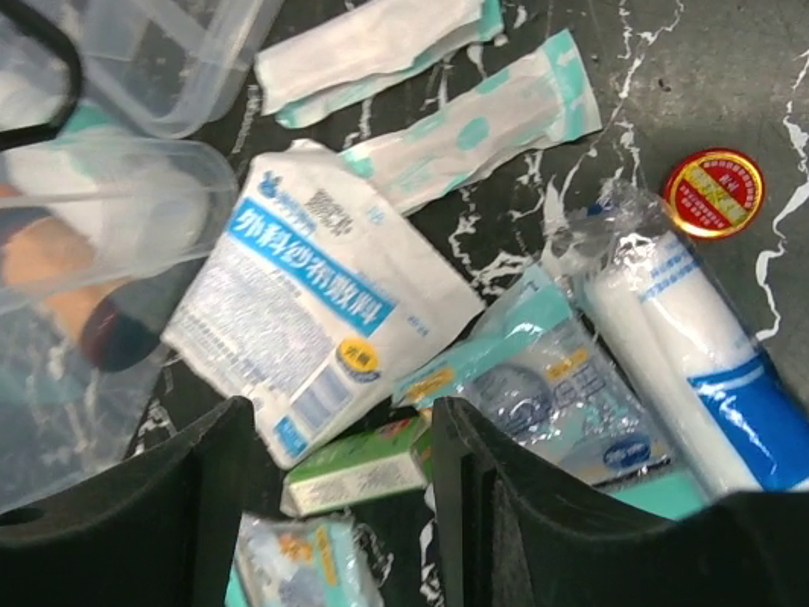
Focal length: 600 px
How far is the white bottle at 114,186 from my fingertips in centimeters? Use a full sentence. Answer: Distance from the claw tips to the white bottle at 114,186 is estimated at 12 cm.
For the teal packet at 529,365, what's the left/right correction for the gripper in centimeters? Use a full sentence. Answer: The left/right gap between the gripper fingers and the teal packet at 529,365 measures 6 cm to the right.
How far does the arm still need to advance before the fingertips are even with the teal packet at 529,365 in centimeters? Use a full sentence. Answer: The forward distance from the fingertips along the gripper's axis to the teal packet at 529,365 is 3 cm.
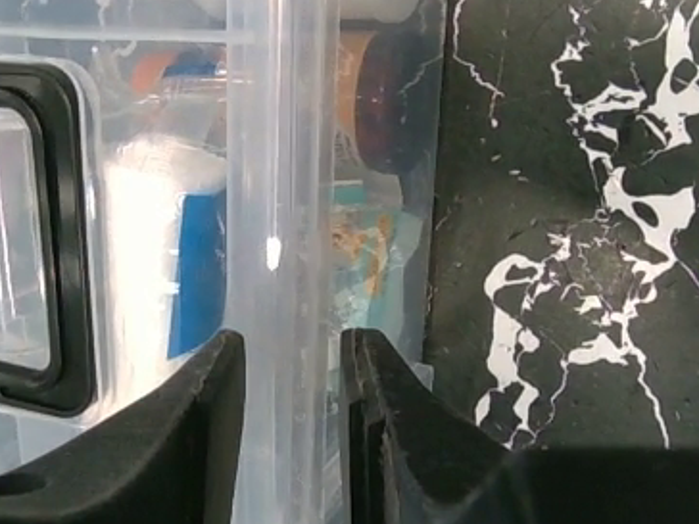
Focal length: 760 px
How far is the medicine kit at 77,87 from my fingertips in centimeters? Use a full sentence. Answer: Distance from the claw tips to the medicine kit at 77,87 is estimated at 7 cm.
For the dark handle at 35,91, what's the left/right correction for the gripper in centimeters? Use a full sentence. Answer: The left/right gap between the gripper fingers and the dark handle at 35,91 measures 5 cm to the left.
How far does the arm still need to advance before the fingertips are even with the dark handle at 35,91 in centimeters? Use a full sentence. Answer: The forward distance from the fingertips along the gripper's axis to the dark handle at 35,91 is 5 cm.
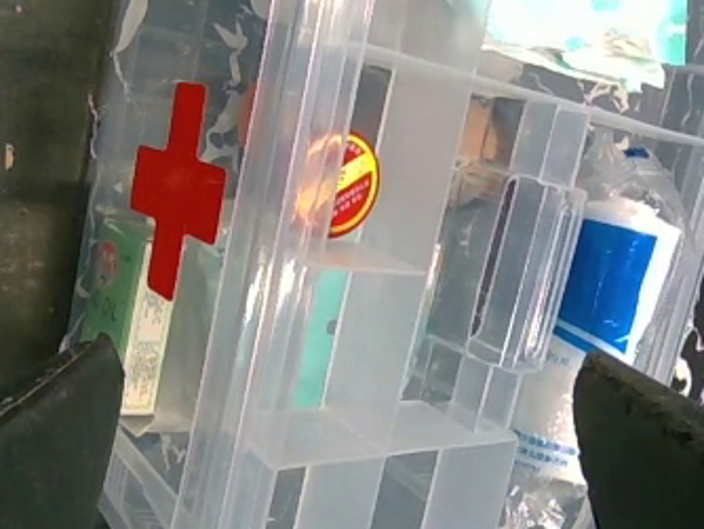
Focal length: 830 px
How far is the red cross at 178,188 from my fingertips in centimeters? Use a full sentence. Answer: Distance from the claw tips to the red cross at 178,188 is estimated at 9 cm.
